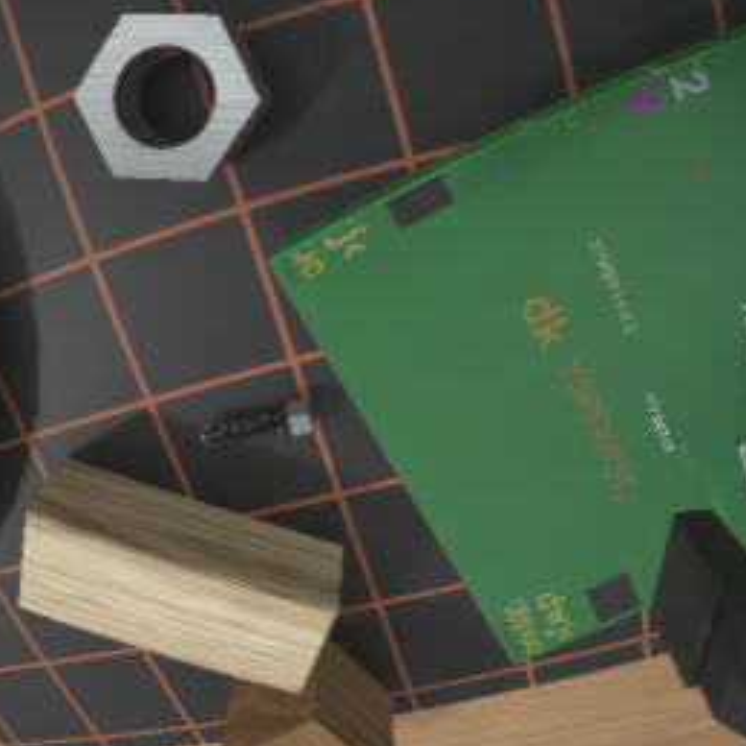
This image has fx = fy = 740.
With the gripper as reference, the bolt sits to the left.
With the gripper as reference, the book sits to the right.
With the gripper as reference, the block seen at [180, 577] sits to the left.
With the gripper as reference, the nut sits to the left.
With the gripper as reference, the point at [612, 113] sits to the right.
